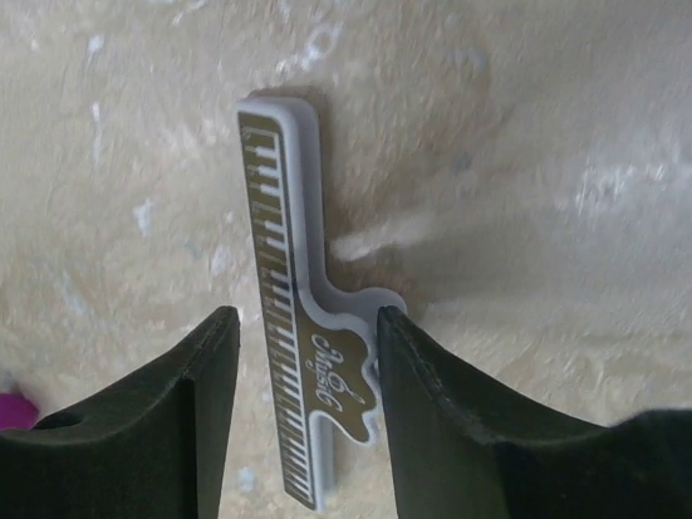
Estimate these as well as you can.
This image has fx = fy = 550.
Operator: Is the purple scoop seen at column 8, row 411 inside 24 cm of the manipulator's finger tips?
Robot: yes
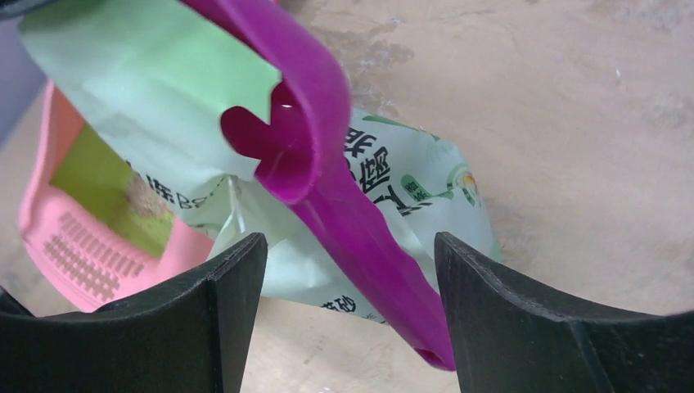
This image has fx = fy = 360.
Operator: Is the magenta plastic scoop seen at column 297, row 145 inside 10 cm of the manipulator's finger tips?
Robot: yes
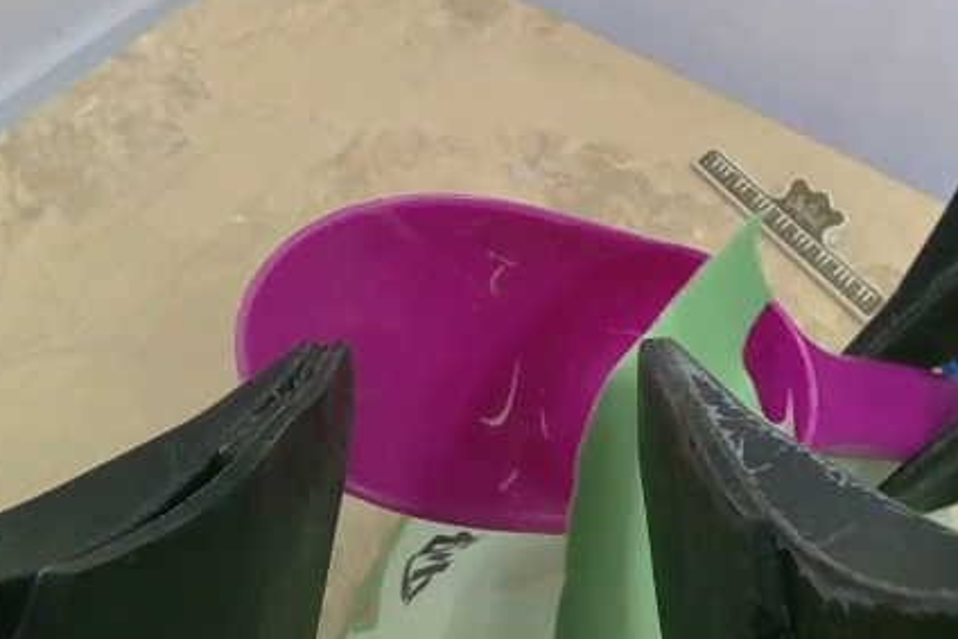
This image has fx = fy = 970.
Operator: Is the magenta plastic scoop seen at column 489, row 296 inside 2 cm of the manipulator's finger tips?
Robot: no
